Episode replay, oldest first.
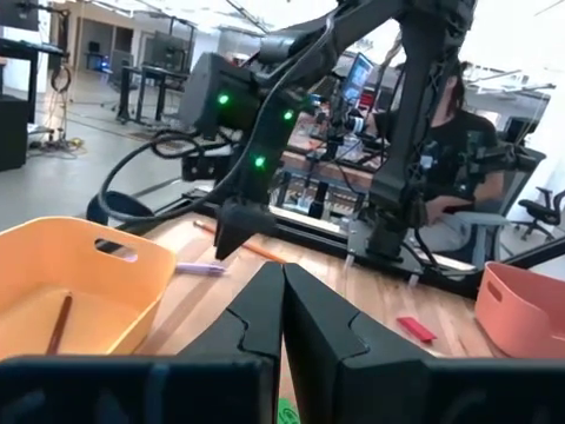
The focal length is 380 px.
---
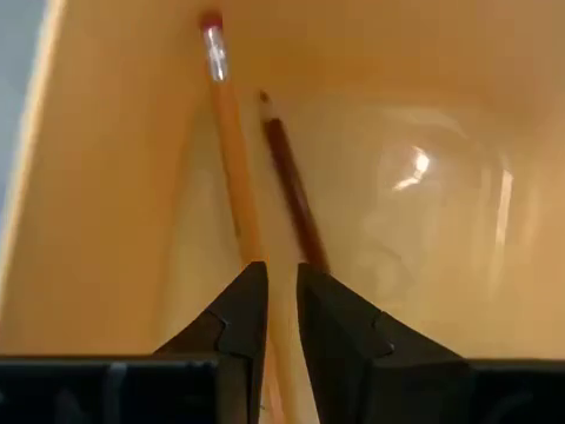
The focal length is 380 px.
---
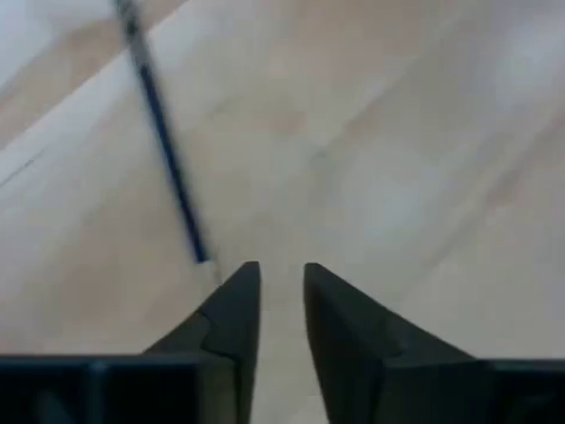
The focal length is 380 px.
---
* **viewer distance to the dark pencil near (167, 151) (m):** 0.15
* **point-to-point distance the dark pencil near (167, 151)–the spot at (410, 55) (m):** 0.12
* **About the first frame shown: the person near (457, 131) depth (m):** 0.59
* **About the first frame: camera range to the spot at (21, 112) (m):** 2.86
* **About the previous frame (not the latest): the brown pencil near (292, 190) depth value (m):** 0.15
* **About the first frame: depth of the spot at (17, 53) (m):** 3.24
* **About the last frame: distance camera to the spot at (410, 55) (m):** 0.18
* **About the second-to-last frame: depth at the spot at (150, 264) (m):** 0.14
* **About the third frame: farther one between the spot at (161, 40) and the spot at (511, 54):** spot at (511, 54)
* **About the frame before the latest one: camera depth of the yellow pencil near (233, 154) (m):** 0.14
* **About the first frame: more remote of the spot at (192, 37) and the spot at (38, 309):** spot at (192, 37)
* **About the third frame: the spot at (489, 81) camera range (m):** 0.18
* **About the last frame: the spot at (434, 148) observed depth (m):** 0.17
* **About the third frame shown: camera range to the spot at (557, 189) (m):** 0.18
